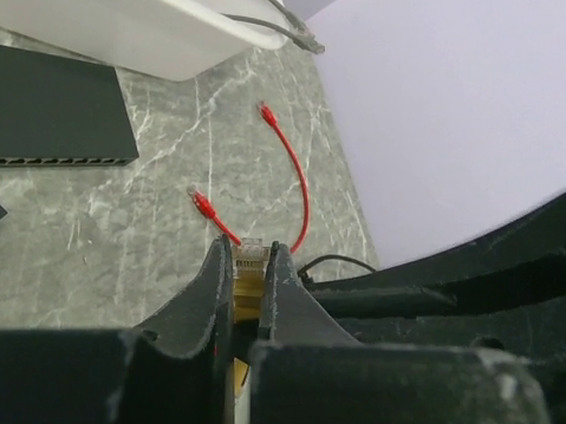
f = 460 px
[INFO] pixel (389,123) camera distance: 35.1 in
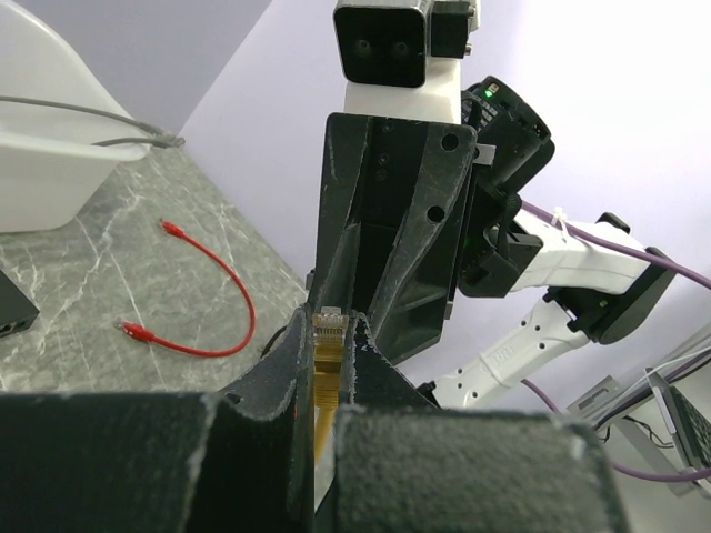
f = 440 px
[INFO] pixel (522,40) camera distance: 28.1 in
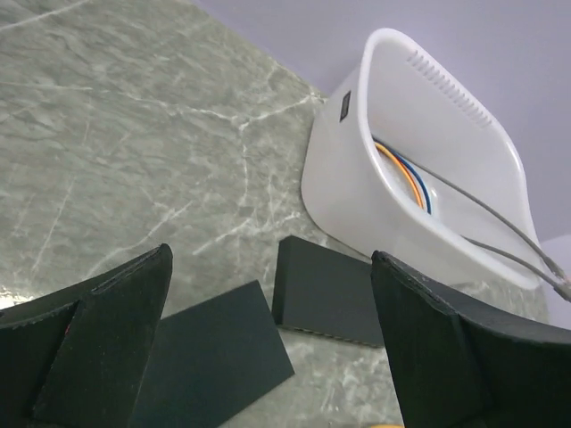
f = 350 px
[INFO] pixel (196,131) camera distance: 15.9 in
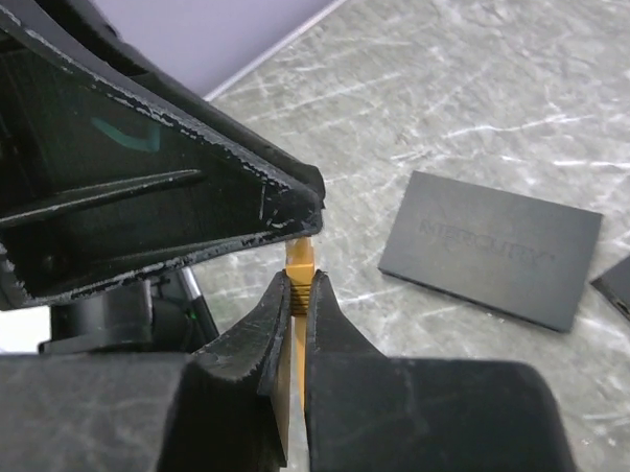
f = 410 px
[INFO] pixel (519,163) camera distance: 14.9 in
